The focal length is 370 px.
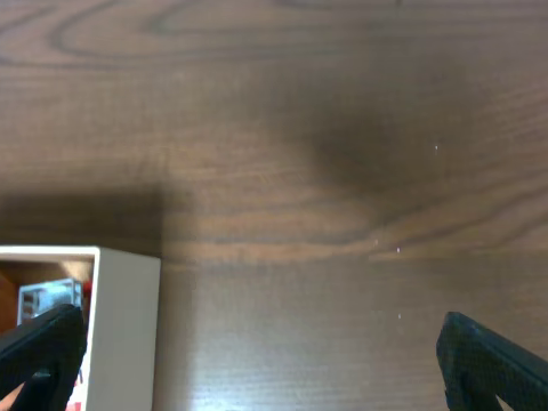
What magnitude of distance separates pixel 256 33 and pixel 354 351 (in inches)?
11.54

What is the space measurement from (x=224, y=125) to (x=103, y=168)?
0.390ft

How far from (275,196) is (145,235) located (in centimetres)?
11.8

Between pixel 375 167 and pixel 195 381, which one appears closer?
pixel 195 381

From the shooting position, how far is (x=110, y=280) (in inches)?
8.74

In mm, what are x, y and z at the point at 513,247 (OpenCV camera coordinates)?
(184, 32, 293)

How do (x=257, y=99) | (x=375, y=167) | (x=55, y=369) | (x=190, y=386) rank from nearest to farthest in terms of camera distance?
1. (x=55, y=369)
2. (x=190, y=386)
3. (x=375, y=167)
4. (x=257, y=99)

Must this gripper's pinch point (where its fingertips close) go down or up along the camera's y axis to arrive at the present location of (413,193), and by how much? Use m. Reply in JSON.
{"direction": "up", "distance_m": 0.044}

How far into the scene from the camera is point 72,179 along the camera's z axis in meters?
0.333

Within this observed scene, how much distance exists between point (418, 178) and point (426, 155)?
0.021 meters

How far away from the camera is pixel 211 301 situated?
30.0 centimetres

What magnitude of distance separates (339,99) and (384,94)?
3.9 cm

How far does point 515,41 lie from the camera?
33.0cm

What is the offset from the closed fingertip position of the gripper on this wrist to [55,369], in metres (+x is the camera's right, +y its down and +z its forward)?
(-0.046, 0.004, -0.012)

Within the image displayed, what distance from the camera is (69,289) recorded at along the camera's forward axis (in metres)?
0.230

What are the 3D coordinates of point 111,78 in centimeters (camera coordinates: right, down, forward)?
(-16.0, -12.5, 35.3)

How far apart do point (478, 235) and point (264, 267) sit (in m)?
0.171

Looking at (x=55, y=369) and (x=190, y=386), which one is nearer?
(x=55, y=369)

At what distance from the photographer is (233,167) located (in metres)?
0.324

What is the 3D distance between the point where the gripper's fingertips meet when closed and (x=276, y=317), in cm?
20.7

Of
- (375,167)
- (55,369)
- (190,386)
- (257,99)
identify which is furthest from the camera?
(257,99)

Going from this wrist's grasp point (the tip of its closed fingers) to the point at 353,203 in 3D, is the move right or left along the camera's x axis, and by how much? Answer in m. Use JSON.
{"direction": "right", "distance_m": 0.070}

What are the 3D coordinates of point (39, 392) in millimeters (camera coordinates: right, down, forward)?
(-53, 42, 80)

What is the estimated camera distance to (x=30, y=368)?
0.242 ft

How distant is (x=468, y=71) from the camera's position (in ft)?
1.075

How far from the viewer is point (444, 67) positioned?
0.330 m

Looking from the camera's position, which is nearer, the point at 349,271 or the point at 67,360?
the point at 67,360
